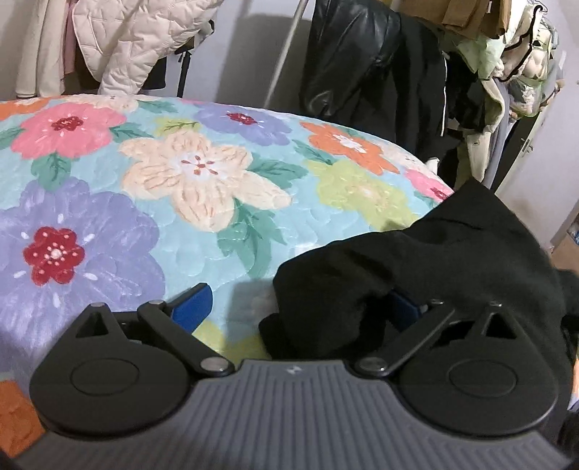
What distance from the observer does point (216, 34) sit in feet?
2.400

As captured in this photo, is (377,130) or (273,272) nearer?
(273,272)

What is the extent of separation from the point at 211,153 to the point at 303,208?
0.360ft

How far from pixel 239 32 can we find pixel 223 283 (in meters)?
0.956

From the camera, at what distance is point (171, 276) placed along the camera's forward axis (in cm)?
14.1

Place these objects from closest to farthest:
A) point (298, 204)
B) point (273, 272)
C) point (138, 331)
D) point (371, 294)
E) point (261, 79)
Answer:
point (138, 331), point (371, 294), point (273, 272), point (298, 204), point (261, 79)

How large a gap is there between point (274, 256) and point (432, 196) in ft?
1.061

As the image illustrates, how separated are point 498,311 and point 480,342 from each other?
0.028m

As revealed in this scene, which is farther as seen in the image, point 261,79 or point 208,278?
point 261,79

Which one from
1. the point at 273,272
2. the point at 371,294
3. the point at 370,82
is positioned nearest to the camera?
the point at 371,294

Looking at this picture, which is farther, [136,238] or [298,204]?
[298,204]

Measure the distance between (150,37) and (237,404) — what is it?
24.94 inches

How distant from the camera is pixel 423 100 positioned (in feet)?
2.361

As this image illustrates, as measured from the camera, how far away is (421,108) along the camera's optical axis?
73.2 cm

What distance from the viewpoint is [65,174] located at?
163mm

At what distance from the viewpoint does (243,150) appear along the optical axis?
11.32 inches

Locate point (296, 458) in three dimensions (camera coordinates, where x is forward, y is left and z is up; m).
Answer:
(0.038, -0.001, -0.043)

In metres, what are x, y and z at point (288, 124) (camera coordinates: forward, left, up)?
(0.413, 0.007, 0.172)

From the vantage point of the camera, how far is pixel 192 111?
0.335 metres

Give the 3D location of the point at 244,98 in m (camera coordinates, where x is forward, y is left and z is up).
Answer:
(0.920, 0.180, 0.496)

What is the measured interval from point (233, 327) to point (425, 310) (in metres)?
0.098

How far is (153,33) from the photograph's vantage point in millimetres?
397

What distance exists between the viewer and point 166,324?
0.082m
